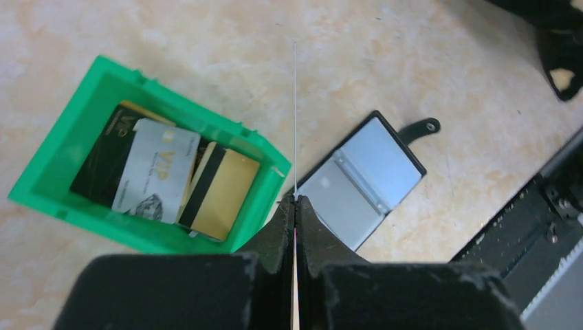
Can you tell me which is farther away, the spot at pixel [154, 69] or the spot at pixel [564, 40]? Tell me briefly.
The spot at pixel [564, 40] is more distant.
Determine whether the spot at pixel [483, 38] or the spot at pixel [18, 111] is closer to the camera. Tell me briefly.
The spot at pixel [18, 111].
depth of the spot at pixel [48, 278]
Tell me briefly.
It's 26.5 cm away.
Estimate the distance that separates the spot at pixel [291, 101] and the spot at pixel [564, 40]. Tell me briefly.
I get 39.2 cm.
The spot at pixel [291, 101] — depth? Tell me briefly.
Somewhere near 33.7 cm.
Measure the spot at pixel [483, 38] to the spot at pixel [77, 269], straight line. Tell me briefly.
I get 56.4 cm.
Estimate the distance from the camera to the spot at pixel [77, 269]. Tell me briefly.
It's about 27.2 cm away.
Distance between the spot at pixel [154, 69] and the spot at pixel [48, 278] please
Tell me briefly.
Roughly 21.8 cm in a straight line.
